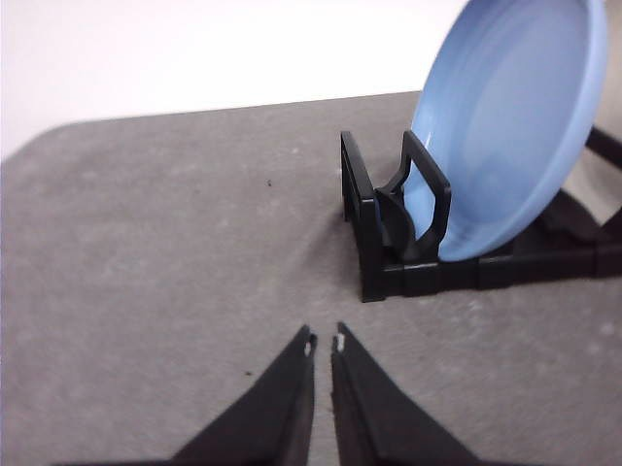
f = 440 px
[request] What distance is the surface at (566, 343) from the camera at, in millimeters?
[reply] I'd say 261 mm.
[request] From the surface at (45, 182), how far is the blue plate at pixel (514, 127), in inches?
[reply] I'd say 19.3 in.
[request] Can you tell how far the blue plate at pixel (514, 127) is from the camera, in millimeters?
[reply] 288 mm from the camera.
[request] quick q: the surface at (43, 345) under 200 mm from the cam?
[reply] no
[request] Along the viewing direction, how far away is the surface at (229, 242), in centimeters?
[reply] The camera is 37.5 cm from the surface at (229, 242).
